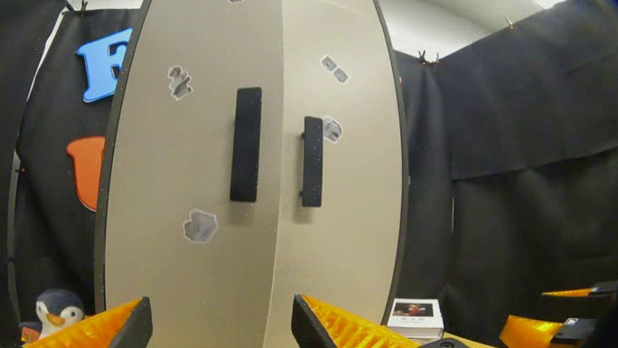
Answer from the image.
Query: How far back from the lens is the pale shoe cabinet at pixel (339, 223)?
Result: 41.7 cm
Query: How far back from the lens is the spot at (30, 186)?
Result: 60.5 cm
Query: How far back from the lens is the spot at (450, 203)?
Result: 112.2 cm
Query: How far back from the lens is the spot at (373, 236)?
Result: 44.7 cm
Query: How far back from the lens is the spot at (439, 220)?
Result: 109.5 cm
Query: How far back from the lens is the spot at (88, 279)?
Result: 66.3 cm
